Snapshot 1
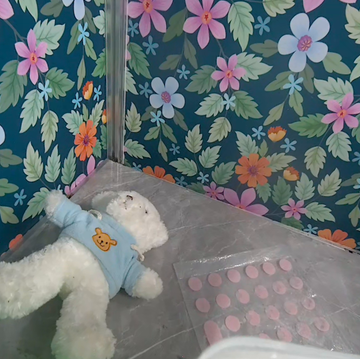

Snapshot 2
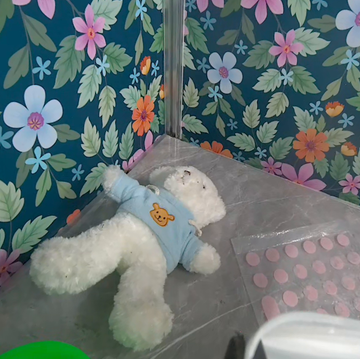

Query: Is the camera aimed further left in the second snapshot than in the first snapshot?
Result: yes
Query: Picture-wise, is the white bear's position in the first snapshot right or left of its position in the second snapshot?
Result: left
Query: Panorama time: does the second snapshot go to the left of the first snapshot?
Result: yes
